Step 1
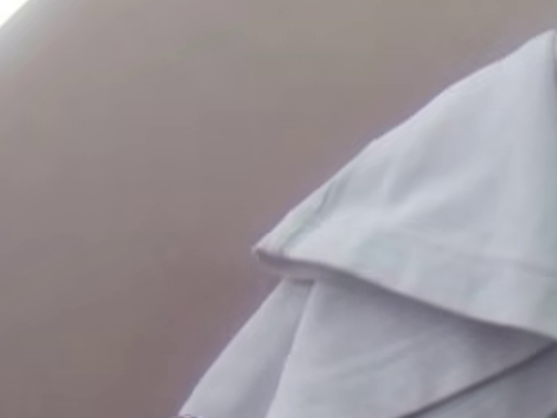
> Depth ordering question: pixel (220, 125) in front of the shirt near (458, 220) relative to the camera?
no
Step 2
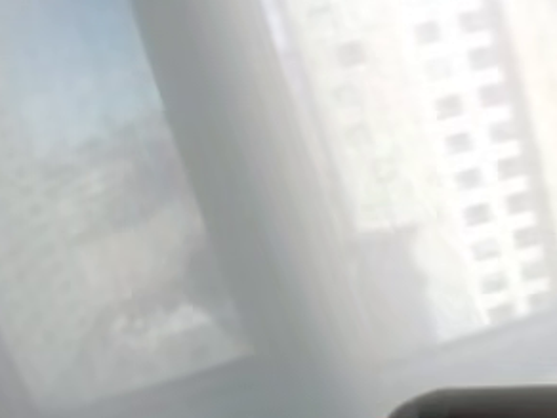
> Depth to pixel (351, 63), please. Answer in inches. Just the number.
27.0
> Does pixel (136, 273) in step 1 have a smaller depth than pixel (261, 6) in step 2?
yes
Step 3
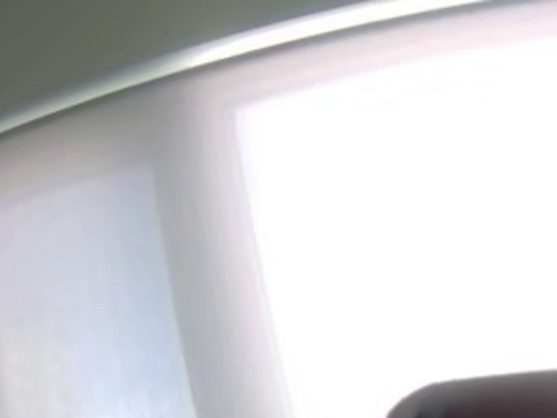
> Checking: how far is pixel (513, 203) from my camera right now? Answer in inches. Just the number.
36.5
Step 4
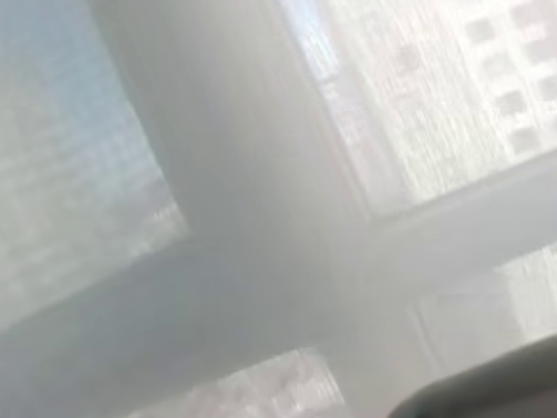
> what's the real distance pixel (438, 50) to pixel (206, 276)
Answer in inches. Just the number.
9.0
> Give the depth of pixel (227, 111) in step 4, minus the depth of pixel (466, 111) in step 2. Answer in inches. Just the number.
-8.8
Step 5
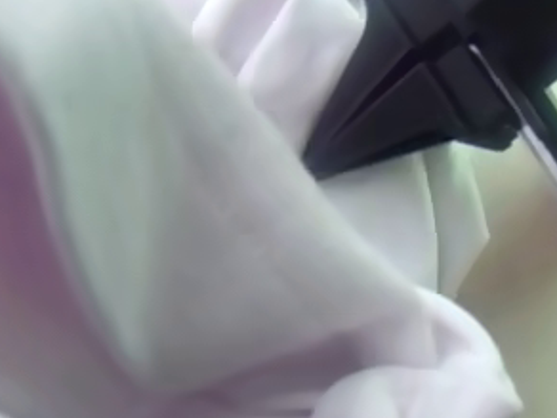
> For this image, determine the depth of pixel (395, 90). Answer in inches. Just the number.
9.0
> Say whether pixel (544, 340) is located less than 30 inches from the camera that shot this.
yes
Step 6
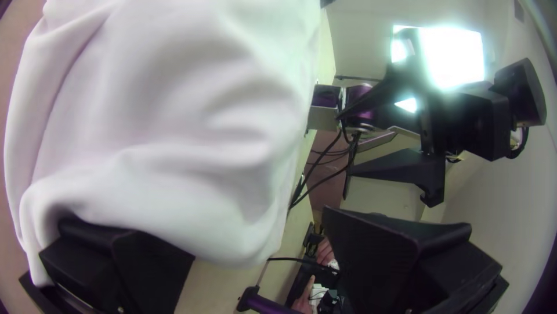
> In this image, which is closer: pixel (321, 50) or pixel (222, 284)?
pixel (222, 284)
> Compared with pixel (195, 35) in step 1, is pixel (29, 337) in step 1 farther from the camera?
no
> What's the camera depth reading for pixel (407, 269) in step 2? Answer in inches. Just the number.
28.5
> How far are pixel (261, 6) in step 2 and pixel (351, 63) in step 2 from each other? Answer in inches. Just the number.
4.5
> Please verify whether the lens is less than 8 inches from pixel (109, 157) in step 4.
no
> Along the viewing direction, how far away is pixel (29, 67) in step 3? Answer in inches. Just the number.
45.0
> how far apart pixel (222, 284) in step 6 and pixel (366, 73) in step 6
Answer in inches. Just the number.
70.9
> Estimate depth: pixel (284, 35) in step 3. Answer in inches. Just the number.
41.6
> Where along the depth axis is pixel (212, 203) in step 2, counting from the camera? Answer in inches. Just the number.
29.0
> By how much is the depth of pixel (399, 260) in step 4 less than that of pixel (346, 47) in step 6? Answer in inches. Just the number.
37.2
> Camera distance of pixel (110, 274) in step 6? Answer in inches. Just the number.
1.4
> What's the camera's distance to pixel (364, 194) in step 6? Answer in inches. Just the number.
101.7
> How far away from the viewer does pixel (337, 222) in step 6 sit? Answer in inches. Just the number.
3.5
